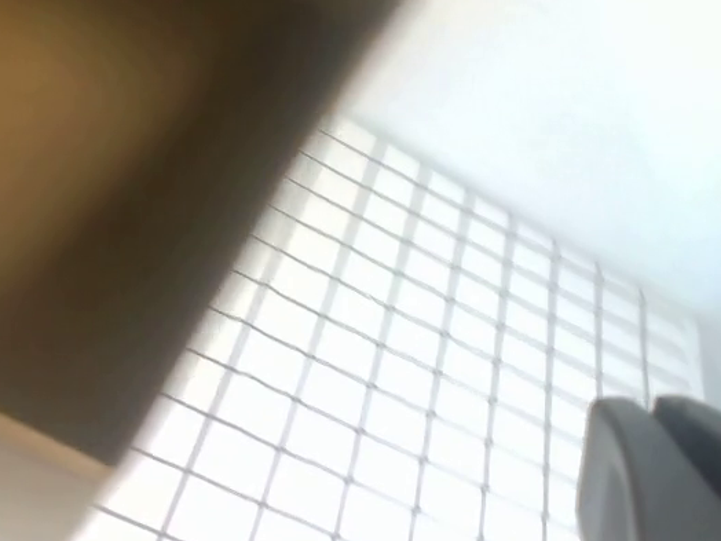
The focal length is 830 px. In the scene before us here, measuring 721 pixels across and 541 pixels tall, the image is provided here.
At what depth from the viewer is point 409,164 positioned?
0.76m

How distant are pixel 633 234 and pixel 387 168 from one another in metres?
0.23

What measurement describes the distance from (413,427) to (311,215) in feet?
0.63

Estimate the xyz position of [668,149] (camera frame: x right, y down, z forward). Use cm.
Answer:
(25.4, -10.0, 70.8)

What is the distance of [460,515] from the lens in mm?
535

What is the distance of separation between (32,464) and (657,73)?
1.959ft

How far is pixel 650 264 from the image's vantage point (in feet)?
2.59

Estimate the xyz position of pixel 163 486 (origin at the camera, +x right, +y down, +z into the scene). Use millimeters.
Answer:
(-109, 120, 455)

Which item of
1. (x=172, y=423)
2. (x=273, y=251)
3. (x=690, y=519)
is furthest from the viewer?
(x=273, y=251)

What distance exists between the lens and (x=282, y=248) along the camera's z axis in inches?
24.30

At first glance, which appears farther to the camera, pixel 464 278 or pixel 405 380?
pixel 464 278

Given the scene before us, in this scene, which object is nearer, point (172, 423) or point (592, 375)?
point (172, 423)

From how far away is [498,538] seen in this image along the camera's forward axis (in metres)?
0.54

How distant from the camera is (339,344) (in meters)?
0.58

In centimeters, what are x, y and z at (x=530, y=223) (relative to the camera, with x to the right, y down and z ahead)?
(15.8, -4.4, 78.7)

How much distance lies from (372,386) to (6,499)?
0.36 meters

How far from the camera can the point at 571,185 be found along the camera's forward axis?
0.75 metres

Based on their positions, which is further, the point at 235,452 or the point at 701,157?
the point at 701,157

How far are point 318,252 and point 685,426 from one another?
53.7cm

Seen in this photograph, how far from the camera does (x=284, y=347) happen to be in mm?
556

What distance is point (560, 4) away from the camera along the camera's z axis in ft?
2.13

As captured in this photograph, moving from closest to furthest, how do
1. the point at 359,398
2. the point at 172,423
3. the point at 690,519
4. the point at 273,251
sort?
the point at 690,519 < the point at 172,423 < the point at 359,398 < the point at 273,251

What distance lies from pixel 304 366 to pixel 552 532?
200 mm
